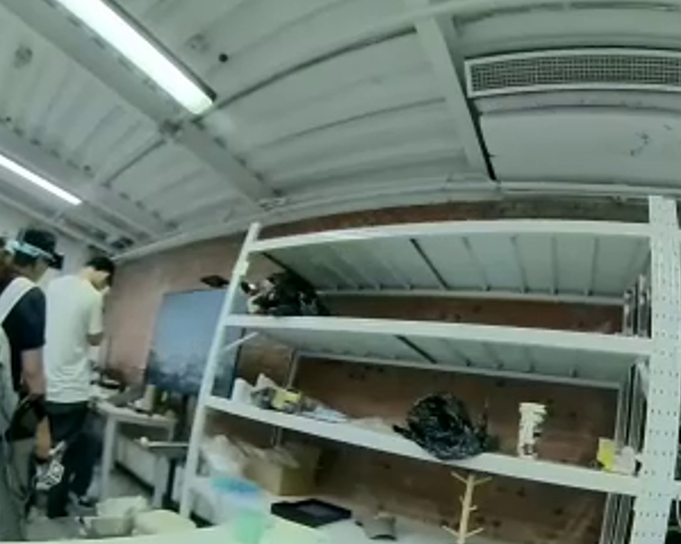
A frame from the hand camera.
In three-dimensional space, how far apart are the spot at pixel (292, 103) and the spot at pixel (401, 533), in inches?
102.2 inches.
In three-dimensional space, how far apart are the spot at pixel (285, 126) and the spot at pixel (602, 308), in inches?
94.4 inches.
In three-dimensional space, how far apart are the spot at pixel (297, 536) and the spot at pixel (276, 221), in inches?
112.7 inches.
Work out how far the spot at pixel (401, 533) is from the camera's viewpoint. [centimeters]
113.8 centimeters.
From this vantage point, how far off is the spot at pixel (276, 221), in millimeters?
3206 millimeters.
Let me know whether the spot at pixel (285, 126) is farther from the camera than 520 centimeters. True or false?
False.
